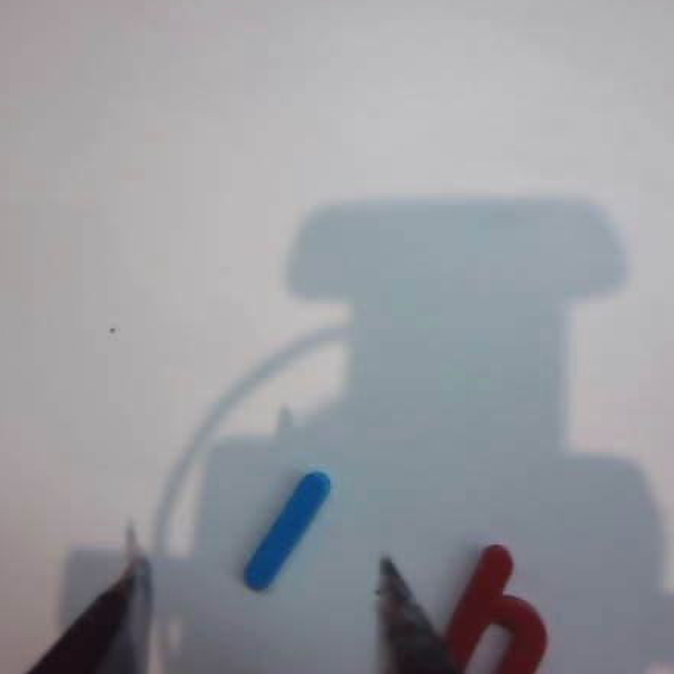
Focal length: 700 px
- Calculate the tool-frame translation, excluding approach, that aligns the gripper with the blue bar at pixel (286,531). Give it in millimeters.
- left 2 mm, down 58 mm
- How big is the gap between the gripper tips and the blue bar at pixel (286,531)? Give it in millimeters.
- 82 mm
